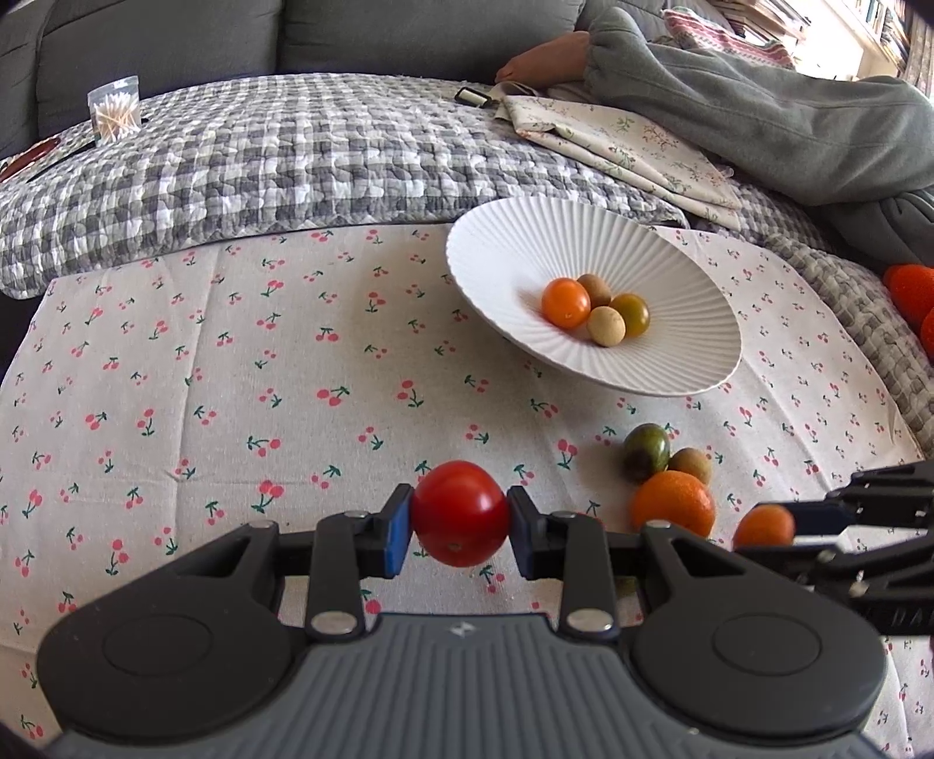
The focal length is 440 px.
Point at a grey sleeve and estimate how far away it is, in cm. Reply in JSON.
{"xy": [711, 93], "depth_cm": 43.4}
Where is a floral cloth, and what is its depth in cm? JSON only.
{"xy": [647, 167], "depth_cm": 41.5}
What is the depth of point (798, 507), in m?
0.16
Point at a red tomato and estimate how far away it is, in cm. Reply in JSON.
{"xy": [459, 512], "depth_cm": 12.9}
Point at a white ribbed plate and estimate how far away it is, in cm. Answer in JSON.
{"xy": [507, 249], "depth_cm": 30.5}
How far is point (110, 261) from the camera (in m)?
0.27
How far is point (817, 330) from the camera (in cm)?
34.0
